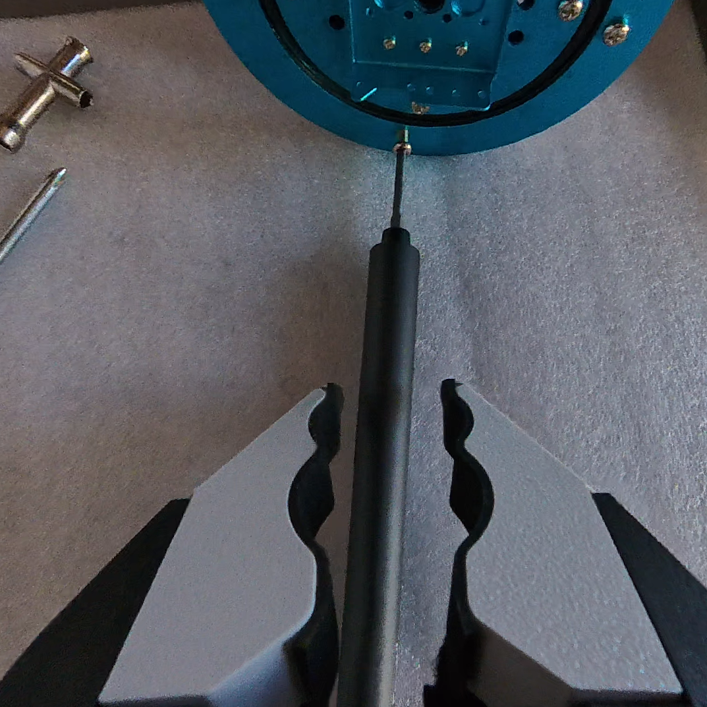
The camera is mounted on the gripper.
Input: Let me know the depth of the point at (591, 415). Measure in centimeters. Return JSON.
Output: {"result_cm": 16.9}
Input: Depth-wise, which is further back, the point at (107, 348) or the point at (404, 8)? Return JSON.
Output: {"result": "point at (107, 348)"}
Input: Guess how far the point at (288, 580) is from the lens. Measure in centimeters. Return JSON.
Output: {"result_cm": 7.5}
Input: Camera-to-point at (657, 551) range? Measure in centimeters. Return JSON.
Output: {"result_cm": 7.5}
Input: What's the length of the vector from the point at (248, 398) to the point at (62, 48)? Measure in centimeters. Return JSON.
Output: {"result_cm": 15.1}
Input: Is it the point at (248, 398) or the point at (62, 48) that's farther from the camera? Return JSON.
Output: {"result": "point at (62, 48)"}
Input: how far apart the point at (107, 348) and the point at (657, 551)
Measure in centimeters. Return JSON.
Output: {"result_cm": 17.2}
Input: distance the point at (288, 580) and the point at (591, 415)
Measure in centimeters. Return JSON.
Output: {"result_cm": 13.0}
